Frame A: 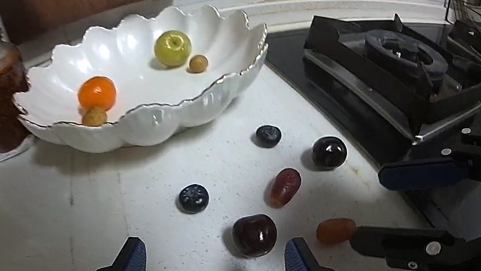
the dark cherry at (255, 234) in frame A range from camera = 16.3 cm
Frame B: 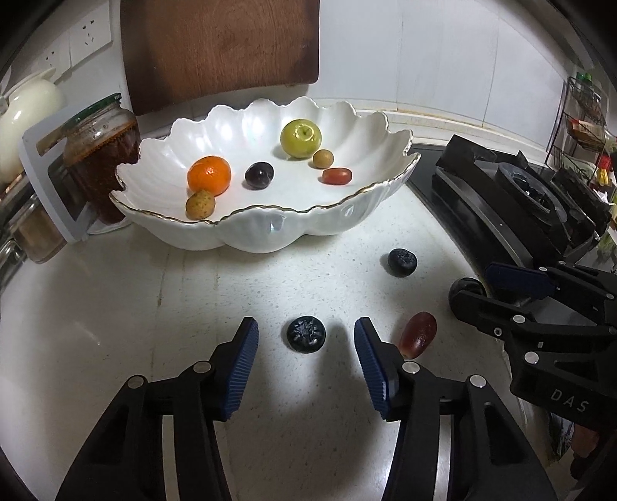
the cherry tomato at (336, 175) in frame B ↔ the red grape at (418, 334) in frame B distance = 16.2 cm
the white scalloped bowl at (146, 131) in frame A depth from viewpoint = 19.7 cm
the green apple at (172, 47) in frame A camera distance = 31.3 cm
